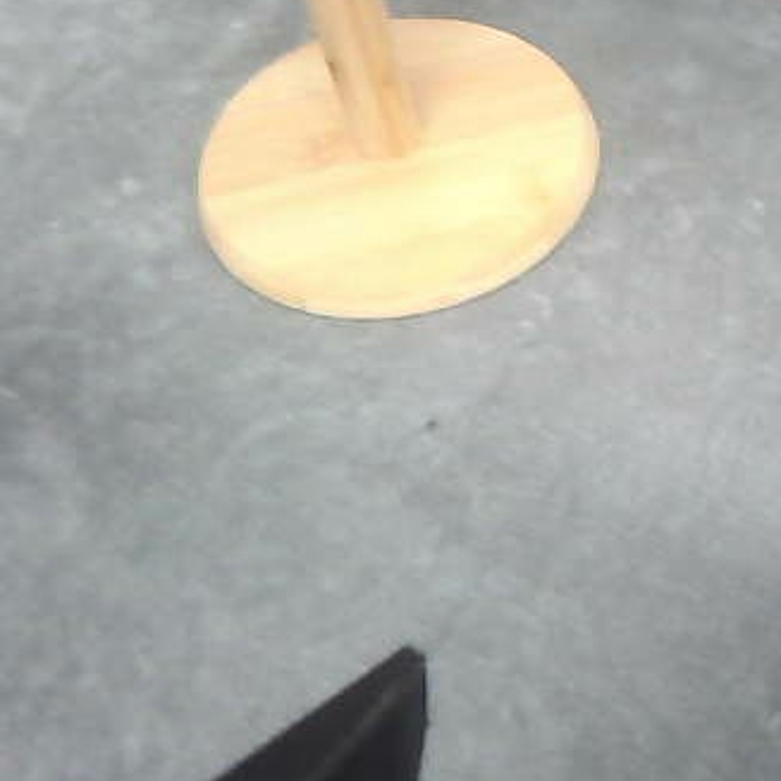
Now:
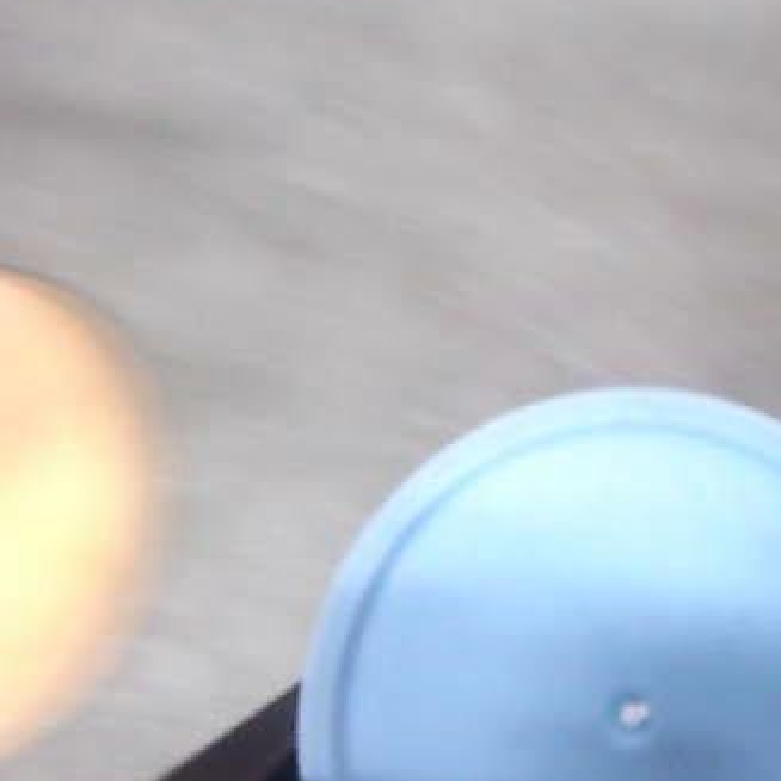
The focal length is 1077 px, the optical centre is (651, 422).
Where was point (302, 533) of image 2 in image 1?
[720, 228]
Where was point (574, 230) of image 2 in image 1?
out of view
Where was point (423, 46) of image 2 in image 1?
out of view
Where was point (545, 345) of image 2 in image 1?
out of view
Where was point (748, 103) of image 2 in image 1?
out of view
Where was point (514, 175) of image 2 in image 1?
out of view
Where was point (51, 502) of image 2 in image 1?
[550, 160]
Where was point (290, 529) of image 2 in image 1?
[711, 224]
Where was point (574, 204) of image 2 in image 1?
out of view
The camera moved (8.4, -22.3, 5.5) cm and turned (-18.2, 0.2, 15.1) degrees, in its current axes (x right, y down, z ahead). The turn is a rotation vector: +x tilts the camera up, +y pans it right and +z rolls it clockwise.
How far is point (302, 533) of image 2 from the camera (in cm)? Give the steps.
Same point in image 1: (720, 228)
Lens distortion: small
With the camera's turn undone = (720, 228) rotated by (18.2, -0.2, -15.1) degrees = (616, -169)
Parallax in y = -169 - 533 = -702 px
Pixels from centre = -169 - 422 = -591 px
Depth = (focal length * move down - pixels from centre * move ahead) / parallax = (1077 * (-22.3) - (-591) * 5.5) / (-702) = (-24017.1 - (-3250.5)) / (-702) = -20766.6 / (-702) = 29.6 cm
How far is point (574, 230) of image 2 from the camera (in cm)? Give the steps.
Same point in image 1: out of view, so can't triangulate
Depth ~ 30.5 cm
